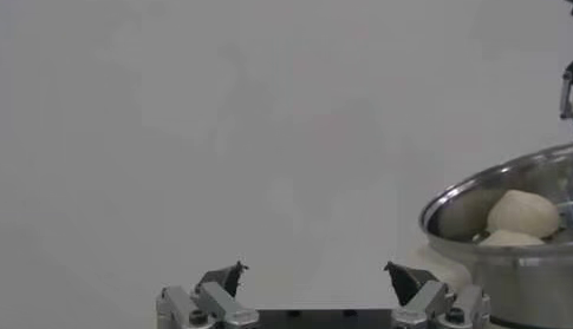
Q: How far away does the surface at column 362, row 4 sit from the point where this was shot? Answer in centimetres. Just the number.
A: 62.5
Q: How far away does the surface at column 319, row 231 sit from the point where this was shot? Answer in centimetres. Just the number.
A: 65.1
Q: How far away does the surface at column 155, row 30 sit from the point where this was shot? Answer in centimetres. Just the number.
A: 60.1
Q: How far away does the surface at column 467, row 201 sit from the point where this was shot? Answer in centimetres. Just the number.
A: 47.8
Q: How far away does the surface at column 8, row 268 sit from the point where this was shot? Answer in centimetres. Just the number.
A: 60.5
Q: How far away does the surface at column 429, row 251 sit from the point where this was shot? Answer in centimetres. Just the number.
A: 38.1
